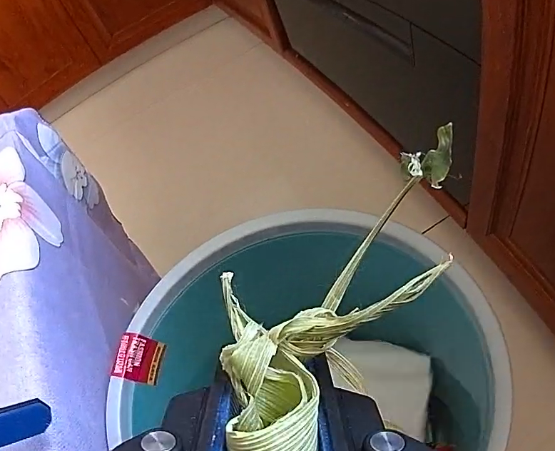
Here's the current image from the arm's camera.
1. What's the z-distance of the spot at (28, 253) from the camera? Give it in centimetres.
28.2 centimetres or so.
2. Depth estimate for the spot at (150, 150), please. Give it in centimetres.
107.1 centimetres from the camera.
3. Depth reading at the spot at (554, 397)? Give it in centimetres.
The depth is 51.0 centimetres.
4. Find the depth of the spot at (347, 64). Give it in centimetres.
73.0 centimetres or so.
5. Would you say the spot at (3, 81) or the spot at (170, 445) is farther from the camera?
The more distant is the spot at (3, 81).
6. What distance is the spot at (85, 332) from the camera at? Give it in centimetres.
Close to 28.8 centimetres.
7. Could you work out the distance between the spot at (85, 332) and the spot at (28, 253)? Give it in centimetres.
I'd say 7.1 centimetres.
